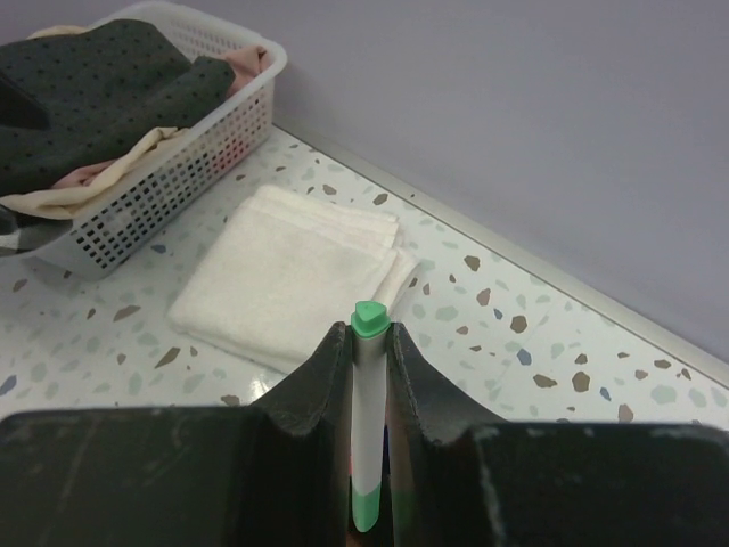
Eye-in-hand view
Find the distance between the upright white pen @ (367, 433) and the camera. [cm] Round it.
17
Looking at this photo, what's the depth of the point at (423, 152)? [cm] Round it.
48
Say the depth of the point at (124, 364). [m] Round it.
0.41
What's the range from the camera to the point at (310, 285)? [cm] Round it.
41
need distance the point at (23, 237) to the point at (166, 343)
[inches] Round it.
6
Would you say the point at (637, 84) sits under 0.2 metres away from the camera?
no
